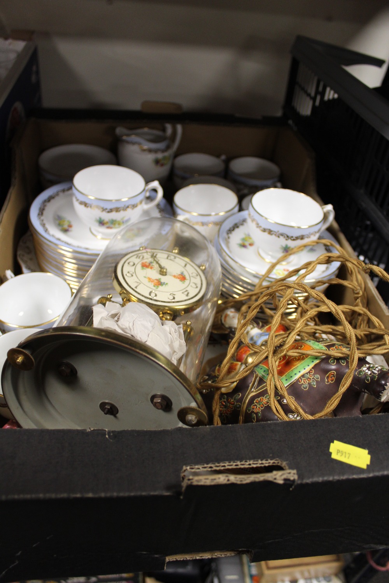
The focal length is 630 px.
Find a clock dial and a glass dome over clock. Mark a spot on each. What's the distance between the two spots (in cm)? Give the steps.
Clock dial: at (160, 278), depth ≈ 63.7 cm
Glass dome over clock: at (157, 281), depth ≈ 63.2 cm
Offset in the image plane ≈ 0.4 cm
Depth offset = 63.7 - 63.2 = 0.5 cm
Total distance = √(offset in the image plane² + depth offset²) = √(0.4² + 0.5²) = 0.6 cm
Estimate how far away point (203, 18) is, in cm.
108.0
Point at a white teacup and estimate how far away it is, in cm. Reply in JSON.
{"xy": [111, 197], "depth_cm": 83.3}
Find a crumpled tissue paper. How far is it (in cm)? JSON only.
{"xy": [142, 327], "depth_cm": 55.2}
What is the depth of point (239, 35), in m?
1.109
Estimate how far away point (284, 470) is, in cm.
47.7
